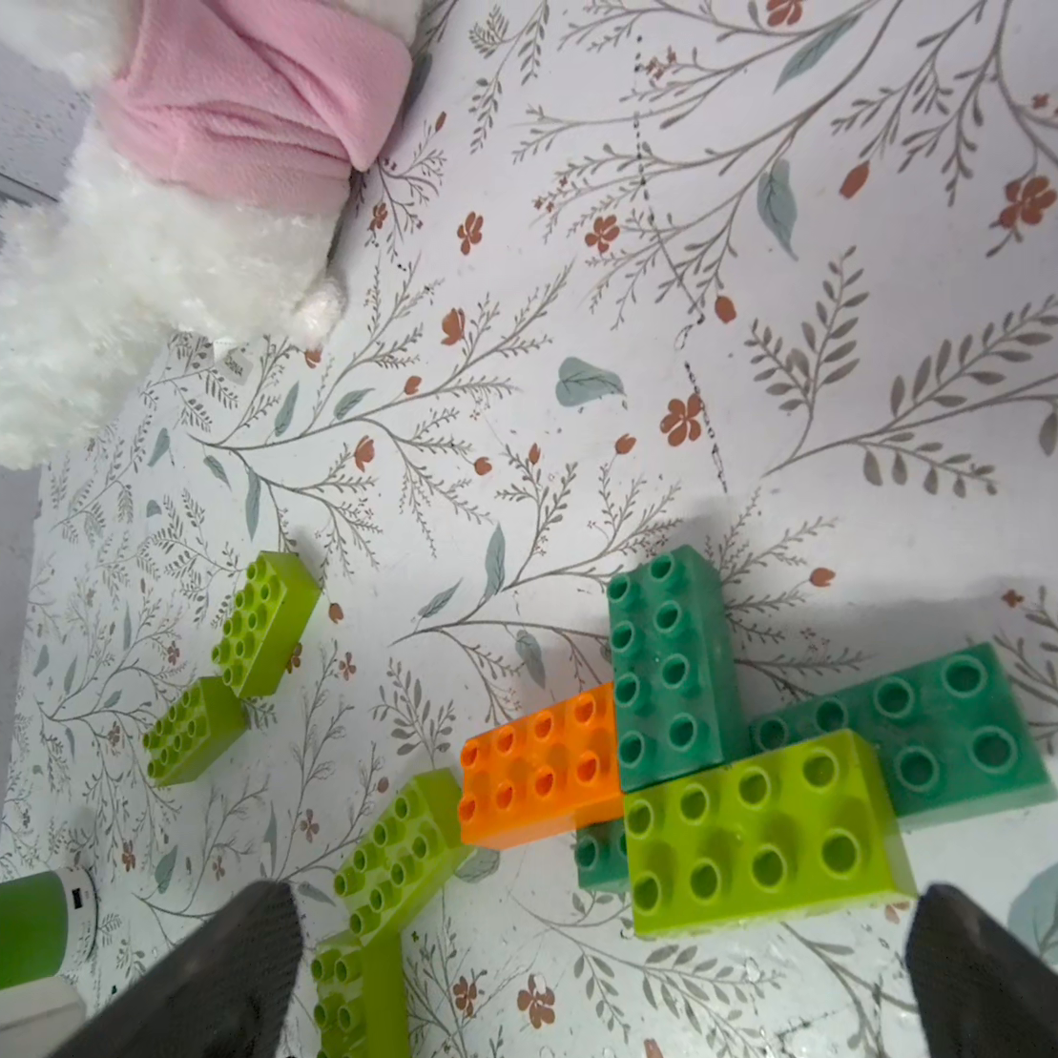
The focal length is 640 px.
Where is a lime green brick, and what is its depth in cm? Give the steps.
Position in the image: (767, 837)
Opposite edges: (628, 852), (892, 812)
Span in pixels = √((892 − 628)² + (852 − 812)²) = 267 px
Actual span ≈ 6.5 cm
Distance = focal length × actual span ÷ span in pixels = 640 × 6.5 ÷ 267 = 15.6 cm
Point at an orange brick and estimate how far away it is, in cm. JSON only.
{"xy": [538, 765], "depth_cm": 19.9}
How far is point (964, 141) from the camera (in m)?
0.183
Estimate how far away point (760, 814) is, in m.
0.149
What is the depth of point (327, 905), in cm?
30.2
